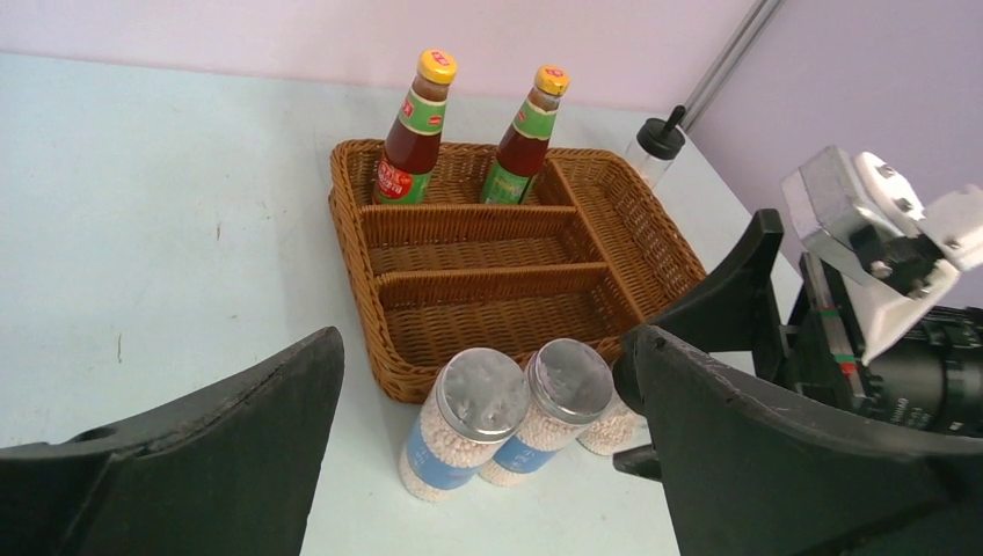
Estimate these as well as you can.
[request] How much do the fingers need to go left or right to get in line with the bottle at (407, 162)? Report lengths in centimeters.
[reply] Left 8.1 cm
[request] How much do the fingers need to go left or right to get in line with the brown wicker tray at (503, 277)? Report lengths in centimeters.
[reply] Right 1.2 cm
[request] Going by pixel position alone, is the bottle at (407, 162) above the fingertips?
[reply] Yes
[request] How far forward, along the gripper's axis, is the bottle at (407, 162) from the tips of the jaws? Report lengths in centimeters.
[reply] 30.9 cm
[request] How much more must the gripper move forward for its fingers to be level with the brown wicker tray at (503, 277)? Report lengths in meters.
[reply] 0.233 m
